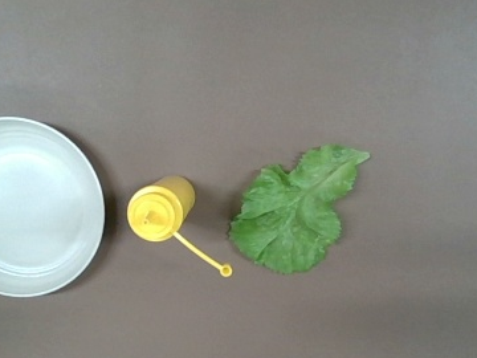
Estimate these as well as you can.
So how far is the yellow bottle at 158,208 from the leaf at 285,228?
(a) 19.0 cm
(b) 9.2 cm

(a) 19.0 cm

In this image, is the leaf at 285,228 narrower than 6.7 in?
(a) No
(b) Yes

(b) Yes

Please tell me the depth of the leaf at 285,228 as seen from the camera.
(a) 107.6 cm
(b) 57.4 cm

(b) 57.4 cm

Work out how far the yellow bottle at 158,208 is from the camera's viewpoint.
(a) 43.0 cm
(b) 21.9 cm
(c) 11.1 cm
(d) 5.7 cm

(a) 43.0 cm

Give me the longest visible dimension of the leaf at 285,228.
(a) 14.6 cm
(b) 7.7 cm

(a) 14.6 cm

